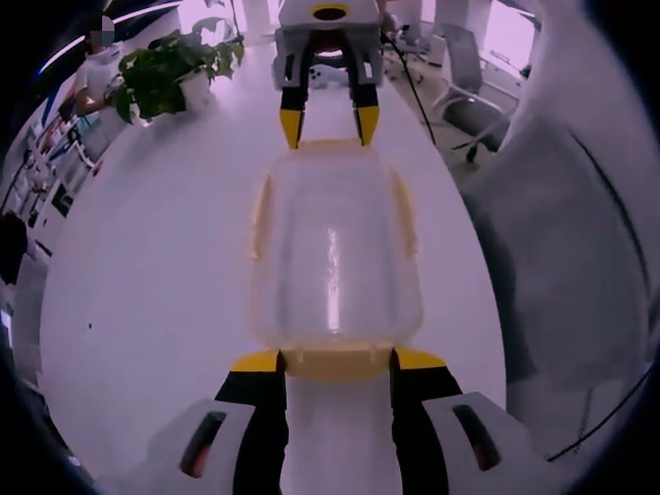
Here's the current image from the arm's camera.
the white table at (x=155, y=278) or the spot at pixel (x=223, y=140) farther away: The spot at pixel (x=223, y=140).
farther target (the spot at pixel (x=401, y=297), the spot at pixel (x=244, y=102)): The spot at pixel (x=244, y=102).
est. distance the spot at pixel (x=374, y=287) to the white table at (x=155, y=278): 0.262 metres.
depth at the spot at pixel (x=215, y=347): 0.173 metres.
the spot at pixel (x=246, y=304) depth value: 0.194 metres.
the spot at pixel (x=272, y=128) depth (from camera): 0.333 metres.
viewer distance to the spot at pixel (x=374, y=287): 0.192 metres.
